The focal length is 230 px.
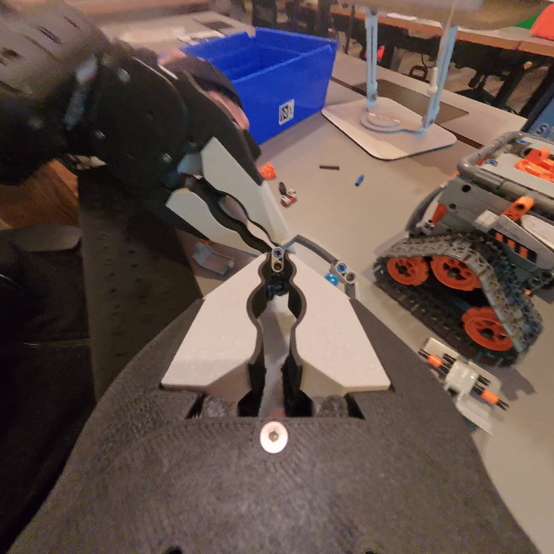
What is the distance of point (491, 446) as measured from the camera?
16.4 centimetres

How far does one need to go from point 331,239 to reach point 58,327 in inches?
11.60

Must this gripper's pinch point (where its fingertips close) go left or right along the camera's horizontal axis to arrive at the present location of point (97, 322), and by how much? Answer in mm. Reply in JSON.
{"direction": "left", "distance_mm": 160}

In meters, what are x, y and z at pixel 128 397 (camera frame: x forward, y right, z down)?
(0.060, -0.038, 0.031)

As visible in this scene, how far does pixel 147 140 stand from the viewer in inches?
5.74

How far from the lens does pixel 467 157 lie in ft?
0.55

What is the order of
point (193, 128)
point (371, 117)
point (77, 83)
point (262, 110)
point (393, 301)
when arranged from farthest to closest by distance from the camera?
point (371, 117)
point (262, 110)
point (393, 301)
point (193, 128)
point (77, 83)

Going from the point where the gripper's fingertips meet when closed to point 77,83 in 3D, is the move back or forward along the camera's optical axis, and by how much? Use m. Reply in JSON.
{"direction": "back", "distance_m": 0.052}

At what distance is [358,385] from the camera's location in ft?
0.21

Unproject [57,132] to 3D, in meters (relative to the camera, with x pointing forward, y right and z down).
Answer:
(0.094, -0.088, -0.058)

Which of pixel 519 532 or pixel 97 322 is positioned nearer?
pixel 519 532

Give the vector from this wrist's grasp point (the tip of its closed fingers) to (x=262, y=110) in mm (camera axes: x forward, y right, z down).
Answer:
(224, -24, -254)

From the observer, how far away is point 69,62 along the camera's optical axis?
97mm

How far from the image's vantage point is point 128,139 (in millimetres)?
147

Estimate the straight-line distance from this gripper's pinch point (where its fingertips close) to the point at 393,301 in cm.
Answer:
14.6

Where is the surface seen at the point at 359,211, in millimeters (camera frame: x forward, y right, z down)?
(311, 111, -88)

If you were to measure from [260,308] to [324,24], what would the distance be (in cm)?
124.2

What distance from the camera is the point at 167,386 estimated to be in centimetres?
6.3

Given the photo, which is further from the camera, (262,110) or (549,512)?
(262,110)

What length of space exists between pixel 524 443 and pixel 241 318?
0.23 metres

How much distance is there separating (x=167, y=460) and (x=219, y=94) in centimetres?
22.6

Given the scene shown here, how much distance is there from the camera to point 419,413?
5.8 centimetres

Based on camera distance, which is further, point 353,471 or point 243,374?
point 243,374

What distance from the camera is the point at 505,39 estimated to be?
1112 millimetres

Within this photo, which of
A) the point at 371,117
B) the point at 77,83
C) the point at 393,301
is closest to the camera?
the point at 77,83

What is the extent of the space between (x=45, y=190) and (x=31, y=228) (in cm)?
13.3

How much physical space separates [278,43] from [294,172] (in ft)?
1.12
